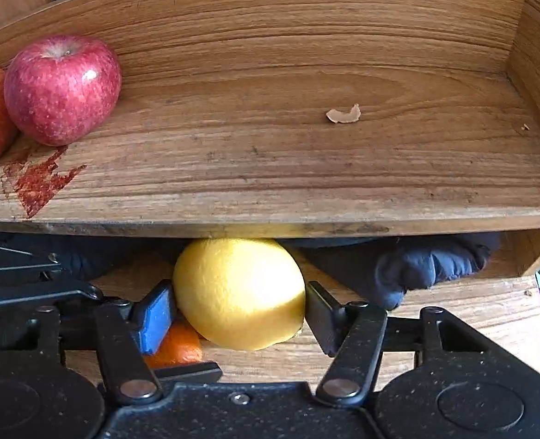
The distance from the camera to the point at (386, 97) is 16.3 cm.
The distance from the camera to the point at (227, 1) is 15.3 cm.
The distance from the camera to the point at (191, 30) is 16.6 cm.
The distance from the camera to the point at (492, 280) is 17.2 cm.
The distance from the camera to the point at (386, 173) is 13.9 cm.
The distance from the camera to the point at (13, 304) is 10.9 cm.
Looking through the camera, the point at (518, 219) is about 12.4 cm away.
